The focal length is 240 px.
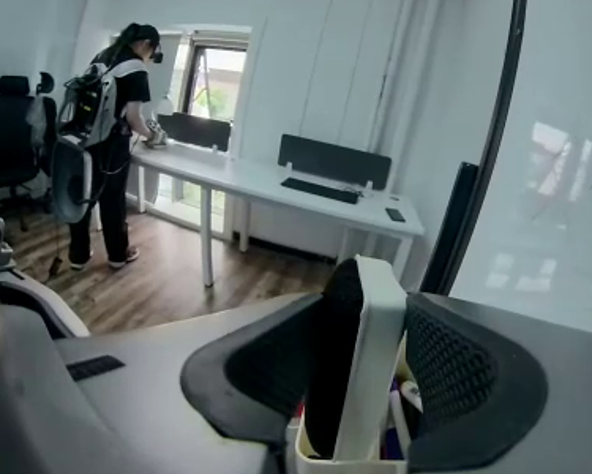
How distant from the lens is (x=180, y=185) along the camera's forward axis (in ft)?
8.098

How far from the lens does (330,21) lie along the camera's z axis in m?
1.251

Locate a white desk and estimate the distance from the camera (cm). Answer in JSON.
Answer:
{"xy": [266, 185], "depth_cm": 133.1}

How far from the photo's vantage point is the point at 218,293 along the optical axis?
164.9 centimetres

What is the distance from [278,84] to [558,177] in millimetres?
1865

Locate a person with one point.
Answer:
(108, 150)

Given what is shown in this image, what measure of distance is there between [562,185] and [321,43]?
1845mm

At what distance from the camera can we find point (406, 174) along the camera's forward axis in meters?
1.500

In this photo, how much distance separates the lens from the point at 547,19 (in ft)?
0.160

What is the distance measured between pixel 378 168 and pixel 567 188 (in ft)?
4.989

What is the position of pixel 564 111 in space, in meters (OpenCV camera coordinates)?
(0.123, -0.053, 0.055)

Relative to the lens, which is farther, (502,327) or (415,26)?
(415,26)

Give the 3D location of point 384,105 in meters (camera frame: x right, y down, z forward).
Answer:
(0.561, -0.877, 1.352)

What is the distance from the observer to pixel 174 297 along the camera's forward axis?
1541 mm

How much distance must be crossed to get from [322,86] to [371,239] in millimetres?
1179

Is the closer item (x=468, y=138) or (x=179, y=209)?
(x=468, y=138)

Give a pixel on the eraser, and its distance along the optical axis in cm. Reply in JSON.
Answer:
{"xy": [378, 315], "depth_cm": 10.3}

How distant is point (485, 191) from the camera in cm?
13.3

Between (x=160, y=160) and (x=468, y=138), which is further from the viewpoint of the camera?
(x=160, y=160)

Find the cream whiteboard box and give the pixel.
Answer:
(344,470)

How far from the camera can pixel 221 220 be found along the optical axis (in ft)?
7.338
